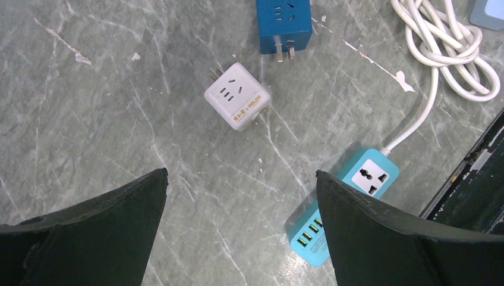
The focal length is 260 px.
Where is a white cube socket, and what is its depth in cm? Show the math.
Position in the image: (236, 95)
Edges: (219, 76), (256, 117)
Size in the image = √((256 − 219)² + (117 − 76)²) = 55 px
Real size ≈ 6.1 cm
Distance = focal length × real size ÷ size in the image = 260 × 6.1 ÷ 55 = 28.8 cm
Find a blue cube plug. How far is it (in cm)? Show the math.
Position in the image: (284, 15)
Edges: (259, 31), (311, 26)
Size in the image = √((311 − 259)² + (31 − 26)²) = 52 px
Real size ≈ 5.8 cm
Distance = focal length × real size ÷ size in the image = 260 × 5.8 ÷ 52 = 29.0 cm
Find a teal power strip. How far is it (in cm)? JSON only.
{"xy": [369, 172], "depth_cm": 30.7}
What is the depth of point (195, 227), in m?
0.35
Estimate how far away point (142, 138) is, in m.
0.35
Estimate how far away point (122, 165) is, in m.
0.35
